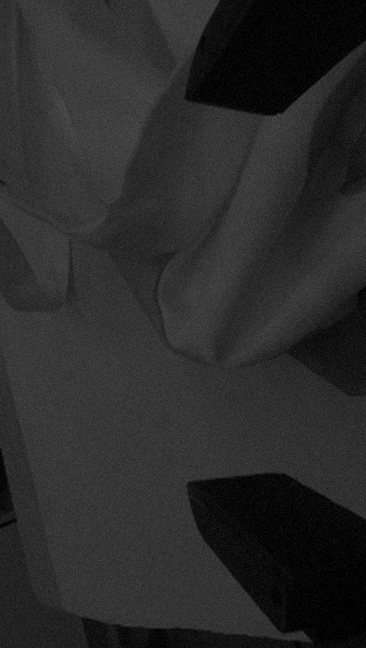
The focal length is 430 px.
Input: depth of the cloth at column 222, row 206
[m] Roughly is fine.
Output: 0.17
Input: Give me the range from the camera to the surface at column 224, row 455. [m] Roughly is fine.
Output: 0.29
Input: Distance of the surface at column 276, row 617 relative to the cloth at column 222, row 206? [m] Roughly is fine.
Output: 0.15
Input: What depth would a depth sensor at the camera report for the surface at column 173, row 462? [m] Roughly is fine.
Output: 0.32
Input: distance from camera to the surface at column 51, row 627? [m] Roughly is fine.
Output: 1.54
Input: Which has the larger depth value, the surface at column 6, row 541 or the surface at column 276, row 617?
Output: surface at column 6, row 541
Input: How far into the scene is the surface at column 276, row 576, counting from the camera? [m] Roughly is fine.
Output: 0.06
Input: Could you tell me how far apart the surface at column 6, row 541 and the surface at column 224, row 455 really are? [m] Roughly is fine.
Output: 1.60
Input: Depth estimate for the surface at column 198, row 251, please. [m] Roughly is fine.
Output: 0.18
